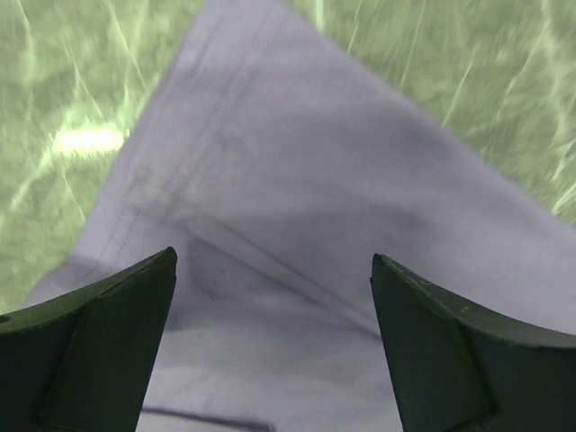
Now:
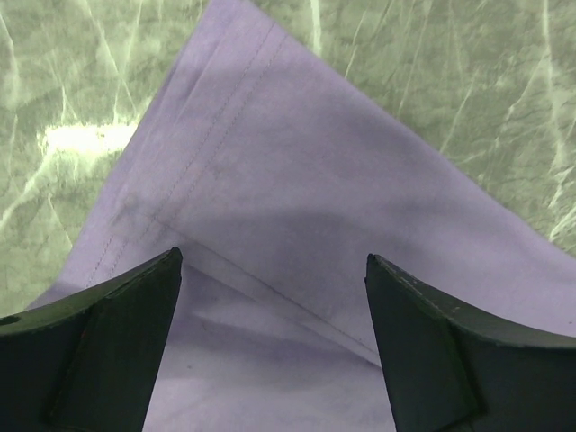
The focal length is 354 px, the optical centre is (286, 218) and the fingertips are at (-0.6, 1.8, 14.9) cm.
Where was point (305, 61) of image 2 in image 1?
[308, 38]
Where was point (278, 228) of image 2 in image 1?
[284, 200]
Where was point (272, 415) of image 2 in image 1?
[280, 386]
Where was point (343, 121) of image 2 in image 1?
[346, 96]
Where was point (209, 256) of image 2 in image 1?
[217, 228]
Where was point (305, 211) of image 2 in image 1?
[310, 183]
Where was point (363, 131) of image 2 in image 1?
[365, 106]
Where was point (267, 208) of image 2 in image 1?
[274, 180]
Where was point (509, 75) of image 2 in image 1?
[509, 49]
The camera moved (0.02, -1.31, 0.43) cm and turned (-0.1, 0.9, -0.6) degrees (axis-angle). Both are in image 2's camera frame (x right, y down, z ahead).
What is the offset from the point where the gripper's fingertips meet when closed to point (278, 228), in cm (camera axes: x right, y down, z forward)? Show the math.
Same point in image 1: (284, 200)
Lens distortion: small
With the camera's turn undone = (284, 200) rotated by (0.1, -0.9, 0.6) degrees = (279, 199)
Parallax in y = 199 - 228 = -29 px
Pixels from centre = 199 - 218 = -19 px
Depth = (focal length · move down - pixels from centre · move ahead) / parallax = (354 · (-1.31) - (-19) · 0.43) / (-29) = (-463.74 - (-8.17)) / (-29) = -455.57 / (-29) = 15.7 cm
Right of the camera = (x - centre x) · depth / focal length = (278 - 286) · 15.7 / 354 = -0.4 cm
Down from the camera = (y - centre y) · depth / focal length = (228 - 218) · 15.7 / 354 = 0.4 cm
Offset = (right, down, depth) - fingertips = (-0.4, 0.4, 15.7) - (-0.6, 1.8, 14.9) = (0.2, -1.4, 0.8) cm
Between the fingers? maybe
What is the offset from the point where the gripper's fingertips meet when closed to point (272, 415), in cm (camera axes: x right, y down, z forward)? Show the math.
Same point in image 1: (280, 386)
Lens distortion: small
With the camera's turn undone = (280, 386) rotated by (0.1, -0.9, 0.6) degrees = (273, 385)
Parallax in y = 385 - 415 = -30 px
Pixels from centre = 385 - 218 = 167 px
Depth = (focal length · move down - pixels from centre · move ahead) / parallax = (354 · (-1.31) - 167 · 0.43) / (-30) = (-463.74 - 71.81) / (-30) = -535.55 / (-30) = 17.9 cm
Right of the camera = (x - centre x) · depth / focal length = (272 - 286) · 17.9 / 354 = -0.7 cm
Down from the camera = (y - centre y) · depth / focal length = (415 - 218) · 17.9 / 354 = 10.0 cm
Offset = (right, down, depth) - fingertips = (-0.7, 10.0, 17.9) - (-0.6, 1.8, 14.9) = (-0.1, 8.2, 3.0) cm
Between the fingers? no
